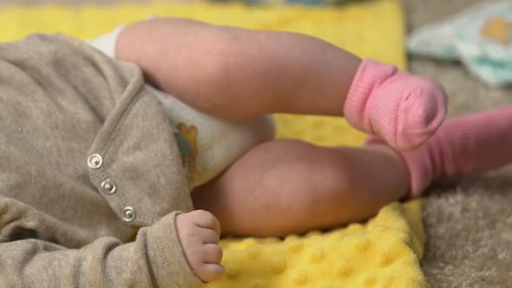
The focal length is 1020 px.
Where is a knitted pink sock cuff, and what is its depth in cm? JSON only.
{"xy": [364, 92], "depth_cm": 65.1}
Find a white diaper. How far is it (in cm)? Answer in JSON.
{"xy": [201, 129], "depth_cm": 68.7}
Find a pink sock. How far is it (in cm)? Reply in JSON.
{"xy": [394, 105], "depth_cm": 63.1}
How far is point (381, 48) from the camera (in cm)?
94.0
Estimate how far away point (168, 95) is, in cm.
69.0
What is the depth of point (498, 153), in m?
0.722
